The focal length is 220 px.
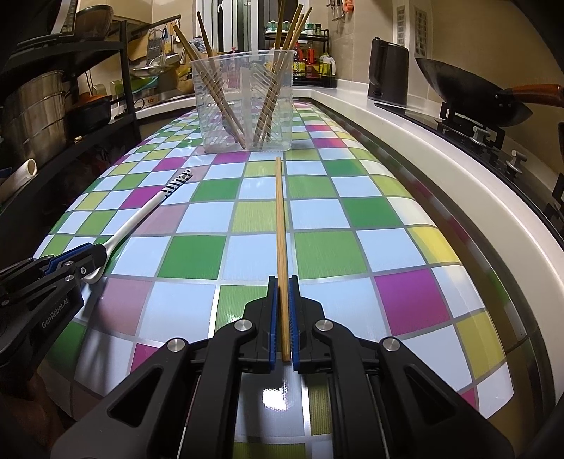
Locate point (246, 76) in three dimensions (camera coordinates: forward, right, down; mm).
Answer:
(242, -49, -215)

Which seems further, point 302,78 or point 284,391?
point 302,78

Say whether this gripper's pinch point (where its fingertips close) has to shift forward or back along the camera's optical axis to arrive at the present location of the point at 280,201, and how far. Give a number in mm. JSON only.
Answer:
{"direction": "forward", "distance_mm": 76}

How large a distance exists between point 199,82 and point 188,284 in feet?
0.93

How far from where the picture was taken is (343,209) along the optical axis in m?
0.20

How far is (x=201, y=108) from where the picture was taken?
27.6 centimetres

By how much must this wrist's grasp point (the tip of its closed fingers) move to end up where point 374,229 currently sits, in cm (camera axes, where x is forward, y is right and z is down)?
(4.3, 7.7, -3.8)

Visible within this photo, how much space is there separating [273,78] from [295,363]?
1.027ft

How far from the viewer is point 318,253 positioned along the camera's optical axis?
15.6 centimetres

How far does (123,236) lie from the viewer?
0.17 metres

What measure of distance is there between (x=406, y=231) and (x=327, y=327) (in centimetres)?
13.6

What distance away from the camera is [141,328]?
0.348ft

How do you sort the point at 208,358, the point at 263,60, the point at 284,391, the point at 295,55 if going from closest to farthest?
the point at 208,358, the point at 284,391, the point at 263,60, the point at 295,55

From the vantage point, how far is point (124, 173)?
280 millimetres

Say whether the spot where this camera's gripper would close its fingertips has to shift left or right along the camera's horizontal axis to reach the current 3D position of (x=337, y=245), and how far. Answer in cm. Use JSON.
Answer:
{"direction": "right", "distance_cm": 4.2}

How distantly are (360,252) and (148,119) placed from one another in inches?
41.81

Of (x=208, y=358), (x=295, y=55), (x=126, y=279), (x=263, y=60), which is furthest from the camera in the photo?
(x=295, y=55)

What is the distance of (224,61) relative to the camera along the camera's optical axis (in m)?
0.22

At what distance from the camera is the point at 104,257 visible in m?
0.14

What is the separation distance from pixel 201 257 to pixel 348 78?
112.2 cm

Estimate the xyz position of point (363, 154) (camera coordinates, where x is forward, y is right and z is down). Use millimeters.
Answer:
(294, 124, -115)

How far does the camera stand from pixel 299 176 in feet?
0.81

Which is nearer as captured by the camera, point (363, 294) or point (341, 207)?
point (363, 294)

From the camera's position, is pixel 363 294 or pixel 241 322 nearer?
pixel 241 322

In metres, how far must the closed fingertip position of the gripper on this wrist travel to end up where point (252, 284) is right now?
0.02

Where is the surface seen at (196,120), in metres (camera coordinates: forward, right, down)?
(0.539, -0.251, -0.326)

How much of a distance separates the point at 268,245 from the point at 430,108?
109.6cm
